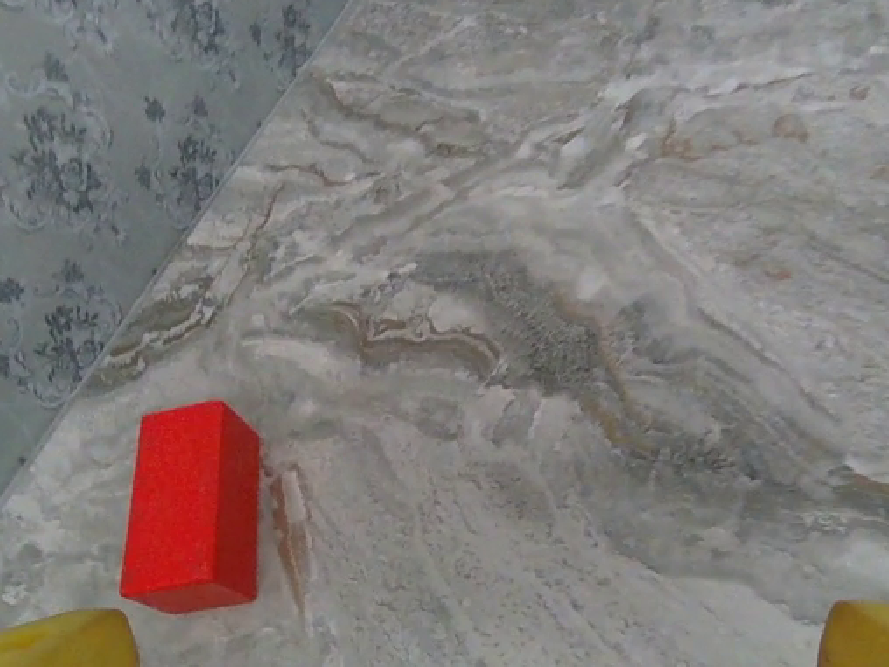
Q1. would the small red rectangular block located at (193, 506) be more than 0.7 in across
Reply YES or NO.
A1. YES

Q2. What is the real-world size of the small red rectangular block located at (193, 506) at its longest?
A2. Maybe 2.5 in.

